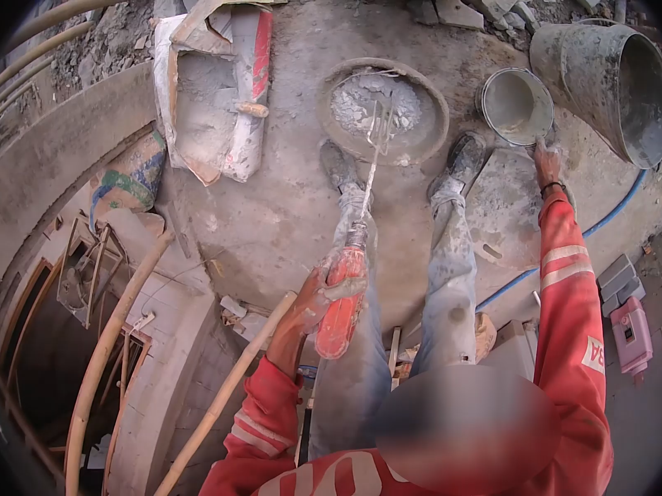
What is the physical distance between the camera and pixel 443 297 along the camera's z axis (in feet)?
1.697

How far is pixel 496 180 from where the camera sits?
689mm

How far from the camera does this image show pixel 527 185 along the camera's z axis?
26.37 inches

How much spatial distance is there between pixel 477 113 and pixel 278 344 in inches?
29.87

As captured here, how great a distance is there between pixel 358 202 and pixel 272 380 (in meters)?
0.569

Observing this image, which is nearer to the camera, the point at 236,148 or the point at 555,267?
the point at 555,267

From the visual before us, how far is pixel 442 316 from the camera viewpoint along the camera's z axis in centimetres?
50.1

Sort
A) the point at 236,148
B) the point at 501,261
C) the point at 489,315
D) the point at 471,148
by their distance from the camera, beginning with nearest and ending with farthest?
the point at 471,148, the point at 236,148, the point at 501,261, the point at 489,315

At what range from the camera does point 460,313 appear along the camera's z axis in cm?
47.1

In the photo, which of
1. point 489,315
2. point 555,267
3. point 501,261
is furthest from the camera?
point 489,315

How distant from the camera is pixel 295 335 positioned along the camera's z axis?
0.344 metres

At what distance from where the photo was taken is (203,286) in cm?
158.8

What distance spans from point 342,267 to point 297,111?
0.569 metres

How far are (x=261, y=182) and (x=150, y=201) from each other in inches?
18.47

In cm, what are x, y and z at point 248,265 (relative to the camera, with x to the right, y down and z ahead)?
(-46.6, 9.9, 137.7)

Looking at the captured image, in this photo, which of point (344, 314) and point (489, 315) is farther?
point (489, 315)

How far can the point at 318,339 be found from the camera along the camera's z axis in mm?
337

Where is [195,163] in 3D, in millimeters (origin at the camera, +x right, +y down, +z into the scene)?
(-441, -275, 706)

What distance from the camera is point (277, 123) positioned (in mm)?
738

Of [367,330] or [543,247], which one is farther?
[367,330]

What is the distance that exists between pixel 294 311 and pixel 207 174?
0.601 m

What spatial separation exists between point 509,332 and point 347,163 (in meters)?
1.396

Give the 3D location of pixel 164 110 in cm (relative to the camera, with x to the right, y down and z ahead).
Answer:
(-52.3, -43.4, 58.3)
